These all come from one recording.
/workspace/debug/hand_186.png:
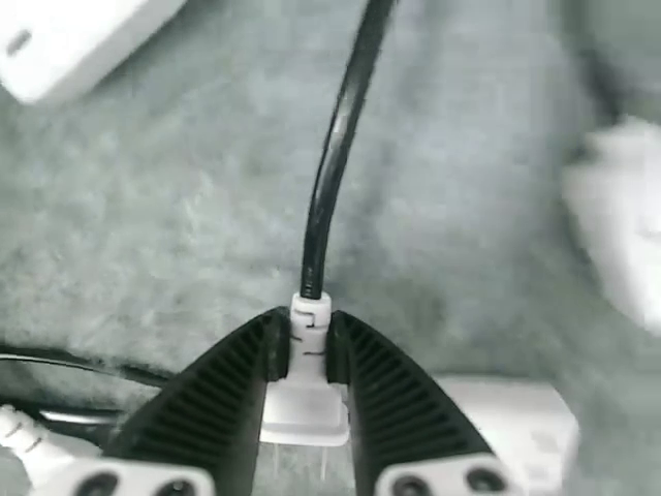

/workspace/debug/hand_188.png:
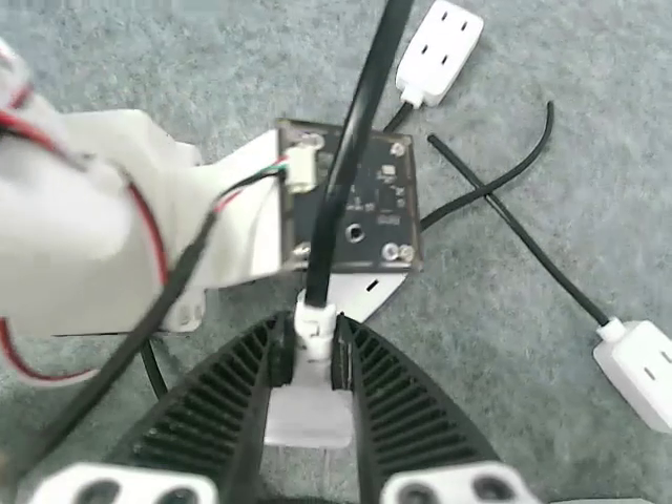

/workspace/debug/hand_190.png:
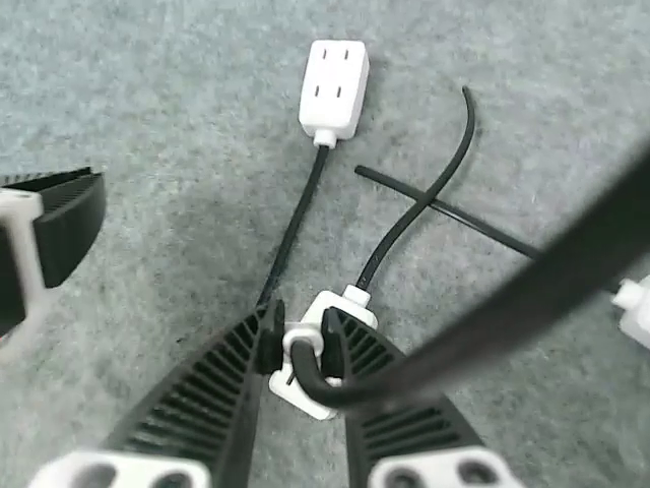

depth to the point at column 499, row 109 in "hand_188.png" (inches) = 11
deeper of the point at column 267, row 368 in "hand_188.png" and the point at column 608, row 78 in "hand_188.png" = point at column 608, row 78 in "hand_188.png"
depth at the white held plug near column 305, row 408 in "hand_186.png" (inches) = 5
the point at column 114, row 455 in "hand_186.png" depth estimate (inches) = 3
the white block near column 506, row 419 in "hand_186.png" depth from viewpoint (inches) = 6
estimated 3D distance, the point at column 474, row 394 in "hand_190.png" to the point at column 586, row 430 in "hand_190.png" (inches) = 2
